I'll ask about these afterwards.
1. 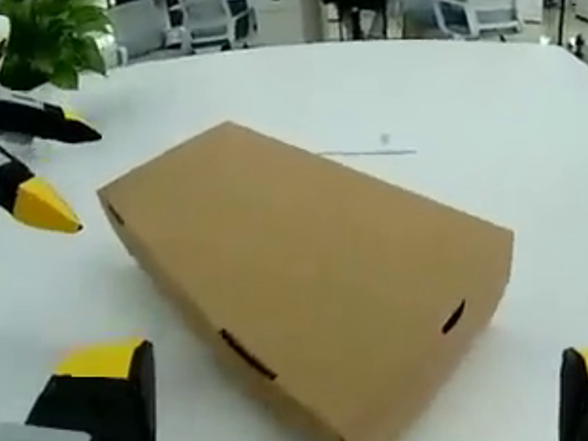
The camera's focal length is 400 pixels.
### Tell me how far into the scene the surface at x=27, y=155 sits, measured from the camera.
68.8 cm or so.

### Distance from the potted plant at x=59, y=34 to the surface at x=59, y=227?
They're about 57.4 cm apart.

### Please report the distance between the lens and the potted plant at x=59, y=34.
It's 58.8 cm away.

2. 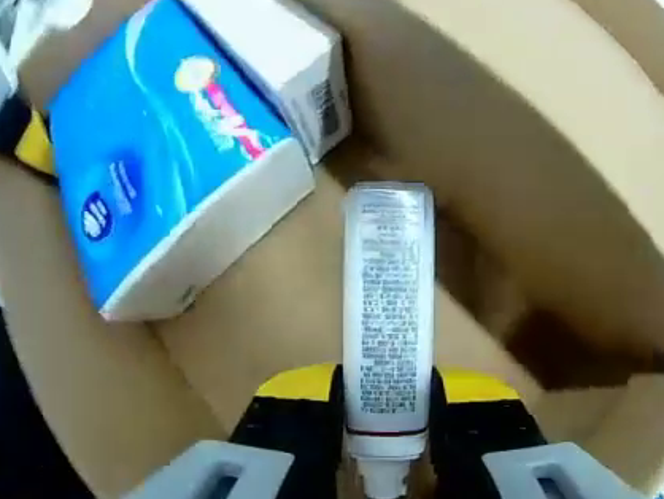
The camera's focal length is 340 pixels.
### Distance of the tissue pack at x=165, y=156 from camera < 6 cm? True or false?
False.

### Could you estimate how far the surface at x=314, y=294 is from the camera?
Depth: 14.7 cm.

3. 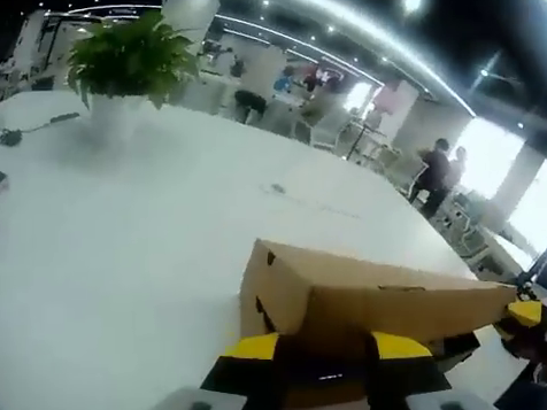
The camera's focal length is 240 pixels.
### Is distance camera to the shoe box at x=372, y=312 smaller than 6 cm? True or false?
False.

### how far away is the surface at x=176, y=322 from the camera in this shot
Depth: 23.1 cm.

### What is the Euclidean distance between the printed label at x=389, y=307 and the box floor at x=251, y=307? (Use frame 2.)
Close to 7.4 cm.

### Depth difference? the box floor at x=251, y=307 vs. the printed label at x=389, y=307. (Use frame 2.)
The gap is 4.9 cm.

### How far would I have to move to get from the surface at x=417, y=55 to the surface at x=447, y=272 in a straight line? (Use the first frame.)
Around 76.7 cm.

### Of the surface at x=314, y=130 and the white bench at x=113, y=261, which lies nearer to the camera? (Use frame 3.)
The white bench at x=113, y=261 is closer to the camera.

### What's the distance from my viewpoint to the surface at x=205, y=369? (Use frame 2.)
Somewhere near 14.8 cm.

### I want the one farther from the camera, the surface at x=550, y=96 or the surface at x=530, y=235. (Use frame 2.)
the surface at x=530, y=235

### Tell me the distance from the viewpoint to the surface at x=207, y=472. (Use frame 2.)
Roughly 5.6 cm.

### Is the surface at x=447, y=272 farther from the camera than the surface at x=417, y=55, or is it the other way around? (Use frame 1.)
The surface at x=417, y=55, I'd say.

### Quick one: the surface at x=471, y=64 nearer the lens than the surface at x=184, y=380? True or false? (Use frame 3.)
False.

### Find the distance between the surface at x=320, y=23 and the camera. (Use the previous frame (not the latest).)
9.2 cm, roughly.

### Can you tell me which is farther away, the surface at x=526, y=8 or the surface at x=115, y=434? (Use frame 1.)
The surface at x=526, y=8 is the more distant one.

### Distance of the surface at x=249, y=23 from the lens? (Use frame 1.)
Approximately 318.0 cm.

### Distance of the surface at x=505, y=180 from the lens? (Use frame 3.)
The depth is 269.5 cm.

